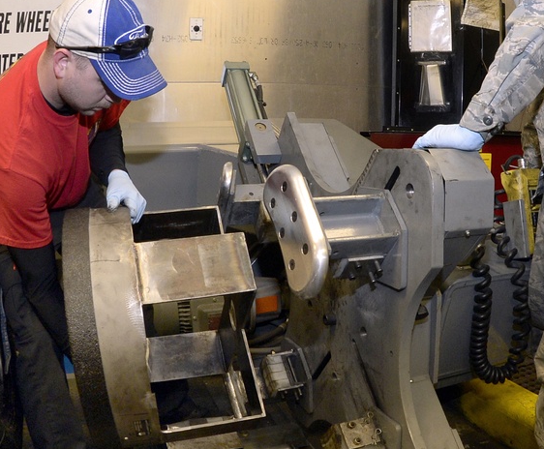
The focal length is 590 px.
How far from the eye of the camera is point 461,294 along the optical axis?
2168mm

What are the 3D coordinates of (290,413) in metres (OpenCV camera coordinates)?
(0.07, 0.72, 2.22)

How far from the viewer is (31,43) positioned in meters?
3.46

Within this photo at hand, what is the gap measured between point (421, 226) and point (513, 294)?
89 cm

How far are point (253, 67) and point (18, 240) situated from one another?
246 centimetres

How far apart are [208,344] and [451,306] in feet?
3.04

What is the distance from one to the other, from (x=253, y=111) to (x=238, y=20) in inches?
58.5

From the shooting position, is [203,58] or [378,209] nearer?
[378,209]

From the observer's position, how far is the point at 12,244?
1580 millimetres

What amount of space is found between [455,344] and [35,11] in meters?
2.99

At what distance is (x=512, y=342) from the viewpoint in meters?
2.14

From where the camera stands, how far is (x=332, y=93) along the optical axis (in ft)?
12.9

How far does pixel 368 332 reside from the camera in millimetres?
1717

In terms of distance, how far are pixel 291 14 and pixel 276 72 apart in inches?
15.1

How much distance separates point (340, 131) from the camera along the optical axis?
2.46 m

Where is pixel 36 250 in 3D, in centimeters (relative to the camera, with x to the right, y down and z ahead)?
(-67, 7, 163)

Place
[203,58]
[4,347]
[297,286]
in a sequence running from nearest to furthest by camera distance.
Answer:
[297,286]
[4,347]
[203,58]

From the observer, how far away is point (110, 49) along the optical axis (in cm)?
150

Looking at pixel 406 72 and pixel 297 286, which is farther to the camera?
pixel 406 72

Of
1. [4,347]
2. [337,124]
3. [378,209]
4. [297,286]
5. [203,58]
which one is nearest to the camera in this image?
[297,286]

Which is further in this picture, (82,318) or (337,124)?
(337,124)

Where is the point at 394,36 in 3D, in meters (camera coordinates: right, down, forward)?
(0.81, -1.26, 4.02)

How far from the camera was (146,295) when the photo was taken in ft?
4.56
